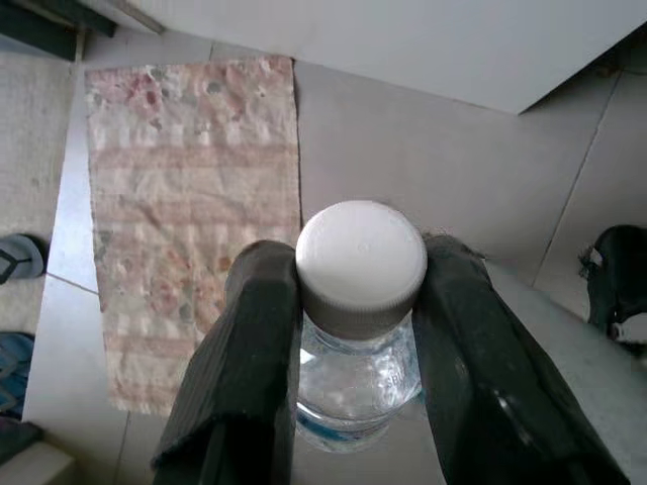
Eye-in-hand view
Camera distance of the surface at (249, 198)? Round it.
The depth is 70 cm.
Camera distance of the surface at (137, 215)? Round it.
The depth is 75 cm.
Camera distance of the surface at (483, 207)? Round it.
The depth is 61 cm.
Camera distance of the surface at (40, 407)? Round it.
The depth is 87 cm.
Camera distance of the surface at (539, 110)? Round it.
The depth is 57 cm.
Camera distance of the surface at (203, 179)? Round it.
The depth is 71 cm.
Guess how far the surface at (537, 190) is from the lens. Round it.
Looks like 59 cm.
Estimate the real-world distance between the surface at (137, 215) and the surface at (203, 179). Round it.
Somewhere around 15 cm.
